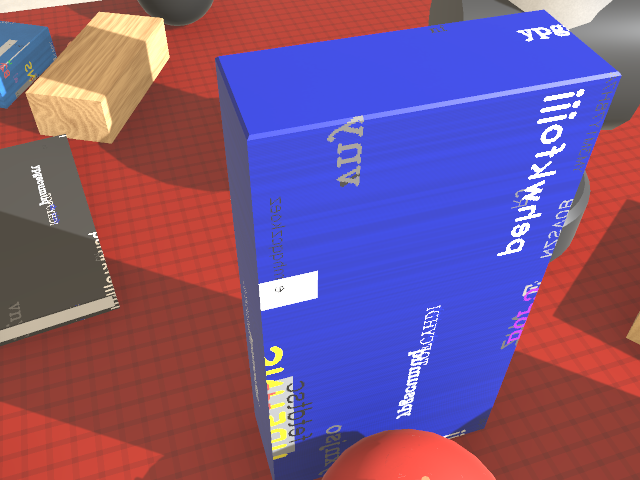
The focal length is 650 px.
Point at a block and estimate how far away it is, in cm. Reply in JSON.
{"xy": [99, 77], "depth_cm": 42.4}
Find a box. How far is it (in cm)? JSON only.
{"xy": [399, 219], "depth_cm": 17.2}
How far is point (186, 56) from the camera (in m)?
0.508
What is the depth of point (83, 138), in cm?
42.9
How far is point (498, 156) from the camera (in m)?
0.167
